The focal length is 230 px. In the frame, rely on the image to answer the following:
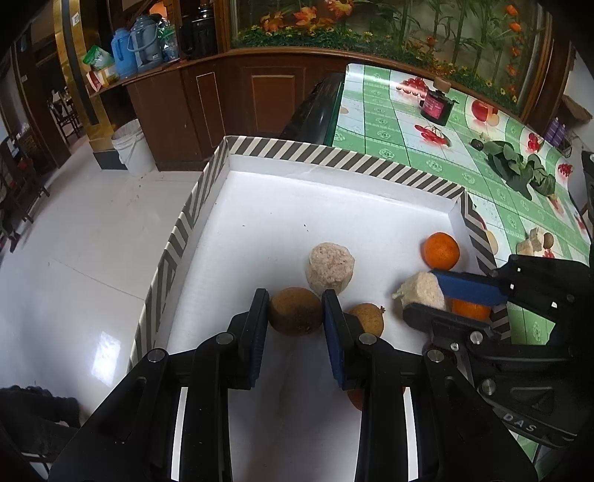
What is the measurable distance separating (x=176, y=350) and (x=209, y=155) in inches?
56.41

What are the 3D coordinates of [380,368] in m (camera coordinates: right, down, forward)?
(0.028, 0.041, 0.063)

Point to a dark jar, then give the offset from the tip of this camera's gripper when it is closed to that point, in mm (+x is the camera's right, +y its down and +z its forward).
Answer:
(437,105), offset (264, -287, 173)

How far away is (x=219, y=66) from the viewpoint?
0.885 m

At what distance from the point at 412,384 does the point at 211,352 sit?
0.240 feet

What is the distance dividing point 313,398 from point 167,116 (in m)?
1.426

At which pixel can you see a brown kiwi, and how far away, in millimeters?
(295, 311), 105 millimeters

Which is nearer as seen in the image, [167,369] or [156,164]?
[167,369]

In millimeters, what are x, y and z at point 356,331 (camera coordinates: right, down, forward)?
(25, 36, 86)

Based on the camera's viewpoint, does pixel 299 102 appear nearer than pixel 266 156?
No

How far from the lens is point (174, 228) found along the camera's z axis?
11.2 centimetres

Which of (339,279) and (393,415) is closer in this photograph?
(393,415)

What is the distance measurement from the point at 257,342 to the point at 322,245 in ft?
0.249

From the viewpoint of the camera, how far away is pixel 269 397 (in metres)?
0.105

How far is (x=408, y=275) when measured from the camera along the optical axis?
0.504 feet

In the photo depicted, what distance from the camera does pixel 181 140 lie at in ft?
3.821

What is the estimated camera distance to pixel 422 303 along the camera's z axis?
4.54 inches

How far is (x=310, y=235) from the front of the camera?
0.165 meters

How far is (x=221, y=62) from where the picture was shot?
2.862 ft
